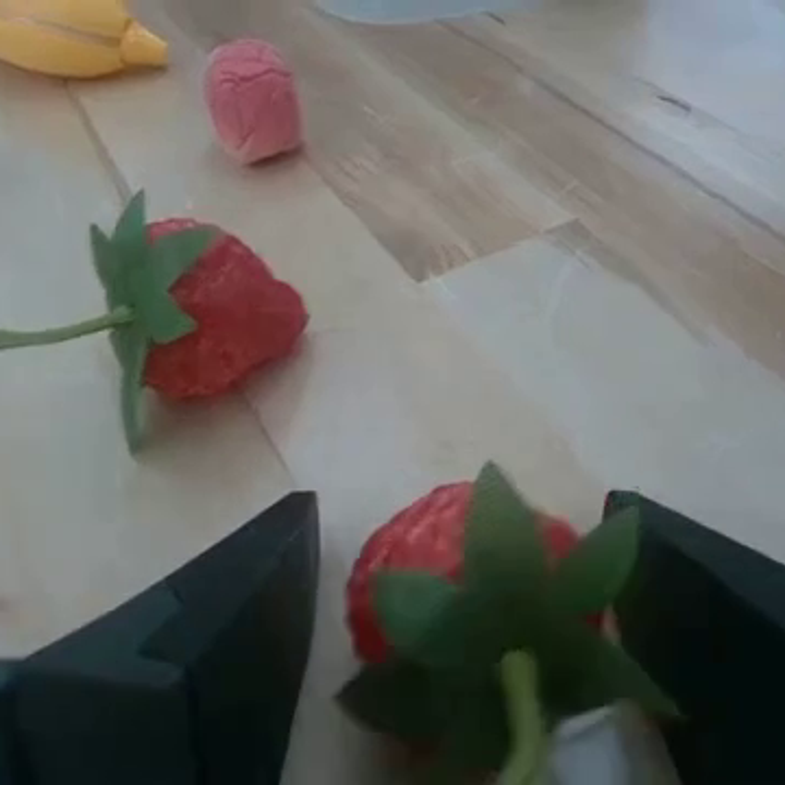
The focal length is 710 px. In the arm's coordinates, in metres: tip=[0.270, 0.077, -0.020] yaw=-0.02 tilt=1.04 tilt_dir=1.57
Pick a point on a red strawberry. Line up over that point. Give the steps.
Red strawberry: pixel (461, 576)
Going straight down, the gripper lands at: (465, 537)
Offset right in the picture ≈ -0.003 m
Offset up in the picture ≈ -0.020 m
Picture right, in the arm's axes = (cos(yaw), sin(yaw)) = (cos(-0.02), sin(-0.02)) = (1.000, -0.020)
Picture up, in the arm's axes = (-sin(yaw), cos(yaw)) = (0.020, 1.000)
Move = offset right × picture right + offset up × picture up = -0.003 × (1.000, -0.020) + (-0.020) × (0.020, 1.000) = (-0.003, -0.020) m
New position = tip + move = (0.270, 0.077) + (-0.003, -0.020) = (0.267, 0.057) m
Distance to move = √((-0.003)² + (-0.020)²) = 0.02022 m
Lined up already (within 0.02 m)? 0.02022 ≥ 0.02, so no
